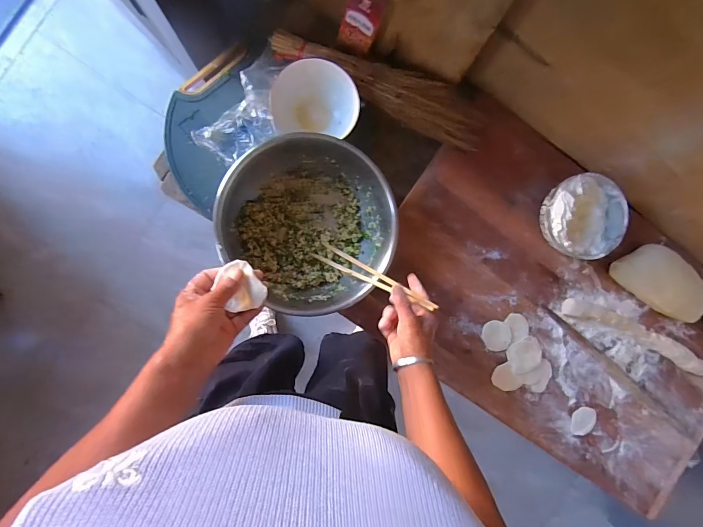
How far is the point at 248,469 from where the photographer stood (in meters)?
0.217

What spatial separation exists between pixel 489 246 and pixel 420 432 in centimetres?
38.1

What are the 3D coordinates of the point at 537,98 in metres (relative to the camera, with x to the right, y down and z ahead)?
(0.325, -0.289, 0.649)

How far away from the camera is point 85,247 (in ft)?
3.806

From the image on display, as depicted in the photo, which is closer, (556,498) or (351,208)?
(351,208)

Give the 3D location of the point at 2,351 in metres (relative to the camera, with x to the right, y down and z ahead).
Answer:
(-1.106, 0.280, 1.174)

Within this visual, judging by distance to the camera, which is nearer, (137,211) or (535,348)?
(535,348)

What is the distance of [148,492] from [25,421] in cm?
143.3

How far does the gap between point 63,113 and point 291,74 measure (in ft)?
3.193

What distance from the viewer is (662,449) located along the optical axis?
2.435ft

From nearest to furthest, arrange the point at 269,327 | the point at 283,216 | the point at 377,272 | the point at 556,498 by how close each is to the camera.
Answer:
the point at 377,272
the point at 283,216
the point at 269,327
the point at 556,498

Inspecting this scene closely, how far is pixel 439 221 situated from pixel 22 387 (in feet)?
4.658

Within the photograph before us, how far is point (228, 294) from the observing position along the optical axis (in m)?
0.407

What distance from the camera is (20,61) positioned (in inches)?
44.62

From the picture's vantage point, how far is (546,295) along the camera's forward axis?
2.310ft

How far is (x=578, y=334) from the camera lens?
2.303ft

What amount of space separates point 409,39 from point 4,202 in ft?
4.223

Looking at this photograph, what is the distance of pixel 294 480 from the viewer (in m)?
0.220

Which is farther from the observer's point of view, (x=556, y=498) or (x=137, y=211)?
(x=556, y=498)

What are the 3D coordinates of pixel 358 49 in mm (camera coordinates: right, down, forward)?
(13, -368, 639)

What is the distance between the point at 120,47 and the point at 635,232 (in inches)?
58.01

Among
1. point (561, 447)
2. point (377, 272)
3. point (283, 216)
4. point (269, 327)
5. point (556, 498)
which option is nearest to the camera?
point (377, 272)

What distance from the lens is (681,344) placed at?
28.35 inches
